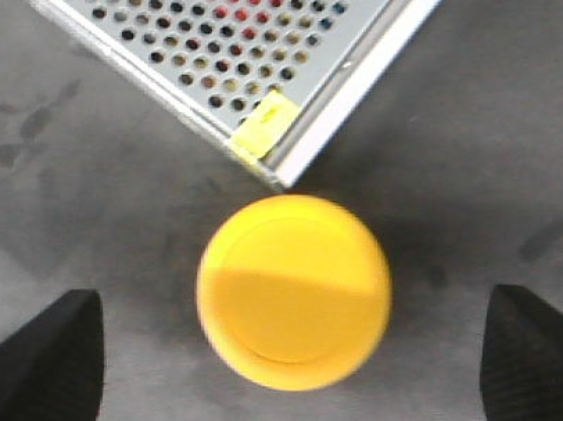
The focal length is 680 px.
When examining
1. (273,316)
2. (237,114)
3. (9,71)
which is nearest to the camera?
(273,316)

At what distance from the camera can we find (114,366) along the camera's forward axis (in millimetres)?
223

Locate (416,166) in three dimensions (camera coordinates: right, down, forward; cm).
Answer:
(4.4, -1.4, 22.5)

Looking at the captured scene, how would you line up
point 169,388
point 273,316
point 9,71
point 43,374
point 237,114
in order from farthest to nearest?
point 9,71 > point 169,388 > point 237,114 > point 273,316 > point 43,374

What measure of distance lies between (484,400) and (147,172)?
144 mm

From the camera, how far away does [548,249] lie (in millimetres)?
218

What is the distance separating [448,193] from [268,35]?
0.078 m

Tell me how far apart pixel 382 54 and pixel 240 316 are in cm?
11.3

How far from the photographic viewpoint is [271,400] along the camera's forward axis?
0.714 ft

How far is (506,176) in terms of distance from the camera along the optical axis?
222 mm

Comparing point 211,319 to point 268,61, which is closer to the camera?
point 211,319

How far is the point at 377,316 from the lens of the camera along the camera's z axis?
0.478 ft

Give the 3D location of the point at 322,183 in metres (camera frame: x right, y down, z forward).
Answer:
(0.013, -0.009, 0.226)

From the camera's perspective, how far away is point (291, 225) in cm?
14.9

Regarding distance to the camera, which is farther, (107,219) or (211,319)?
(107,219)

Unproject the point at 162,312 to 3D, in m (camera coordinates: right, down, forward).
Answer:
(-0.038, 0.033, 0.224)

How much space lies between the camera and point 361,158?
22.6 centimetres

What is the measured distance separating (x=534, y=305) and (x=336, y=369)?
4.7cm

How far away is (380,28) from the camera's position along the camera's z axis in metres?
0.201

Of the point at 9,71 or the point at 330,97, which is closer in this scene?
the point at 330,97

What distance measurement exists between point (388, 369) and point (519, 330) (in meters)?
0.115

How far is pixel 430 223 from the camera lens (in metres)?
0.221

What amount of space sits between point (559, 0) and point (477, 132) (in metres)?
0.055
